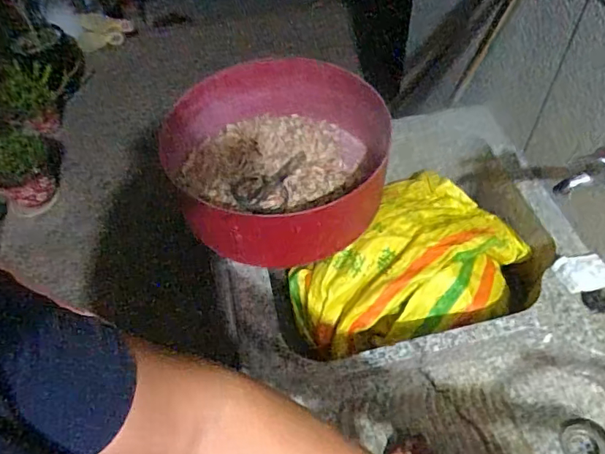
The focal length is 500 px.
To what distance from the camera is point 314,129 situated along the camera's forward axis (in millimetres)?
898

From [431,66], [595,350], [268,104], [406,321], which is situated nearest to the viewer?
[595,350]

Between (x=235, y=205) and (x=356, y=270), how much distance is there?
21.2 centimetres

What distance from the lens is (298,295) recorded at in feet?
2.699

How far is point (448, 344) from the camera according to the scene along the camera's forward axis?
26.63 inches

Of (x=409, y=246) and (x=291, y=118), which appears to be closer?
(x=409, y=246)

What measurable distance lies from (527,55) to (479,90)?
0.406 feet

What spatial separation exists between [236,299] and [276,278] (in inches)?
9.87

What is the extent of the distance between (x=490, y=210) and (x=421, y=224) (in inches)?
6.76

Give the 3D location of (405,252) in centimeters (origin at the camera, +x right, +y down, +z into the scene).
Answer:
(15.8, 3.9, 76.7)

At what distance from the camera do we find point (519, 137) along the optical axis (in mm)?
863

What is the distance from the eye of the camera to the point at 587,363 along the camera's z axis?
69.1 centimetres

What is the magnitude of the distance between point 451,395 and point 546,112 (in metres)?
0.464

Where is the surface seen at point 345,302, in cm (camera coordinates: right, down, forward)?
(6.8, 11.8, 79.1)

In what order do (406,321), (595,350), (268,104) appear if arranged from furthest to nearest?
(268,104) > (406,321) > (595,350)

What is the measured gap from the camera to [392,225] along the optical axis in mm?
791

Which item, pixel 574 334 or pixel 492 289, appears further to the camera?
pixel 492 289

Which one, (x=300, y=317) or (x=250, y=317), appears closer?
(x=250, y=317)

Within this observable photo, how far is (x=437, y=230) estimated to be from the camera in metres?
0.777

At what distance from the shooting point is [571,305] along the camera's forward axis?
2.277ft

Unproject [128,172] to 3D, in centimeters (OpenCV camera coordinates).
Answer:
(-25.2, -7.8, 72.5)

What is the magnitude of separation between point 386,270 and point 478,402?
0.727ft

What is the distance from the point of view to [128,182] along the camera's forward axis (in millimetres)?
728
